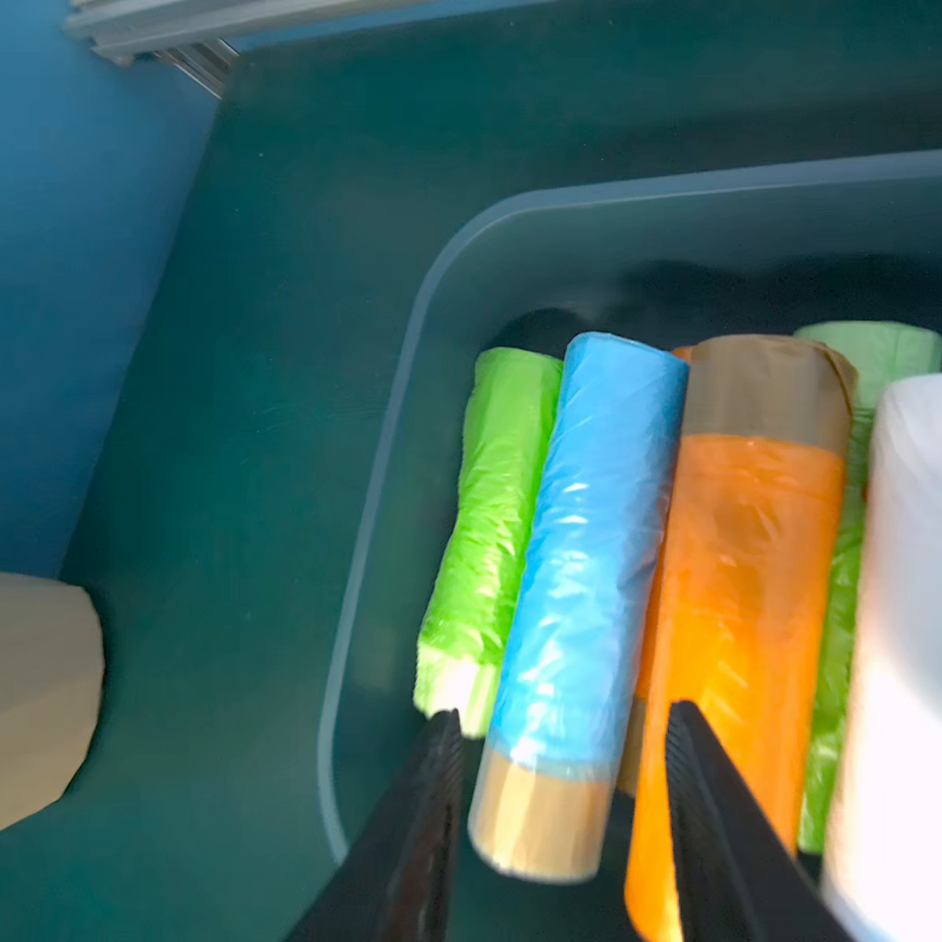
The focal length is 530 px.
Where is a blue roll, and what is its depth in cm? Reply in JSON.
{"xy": [607, 476], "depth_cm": 15.2}
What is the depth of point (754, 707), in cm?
12.6
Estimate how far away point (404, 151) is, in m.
0.34
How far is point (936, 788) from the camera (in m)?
0.11
